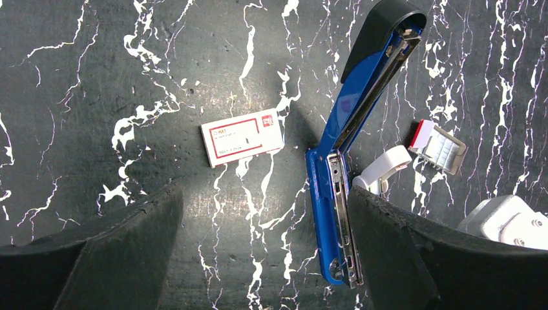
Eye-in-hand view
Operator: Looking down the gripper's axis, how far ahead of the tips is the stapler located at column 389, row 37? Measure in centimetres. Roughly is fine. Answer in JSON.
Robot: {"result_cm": 7}
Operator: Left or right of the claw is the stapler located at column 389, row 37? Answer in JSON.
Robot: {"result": "right"}
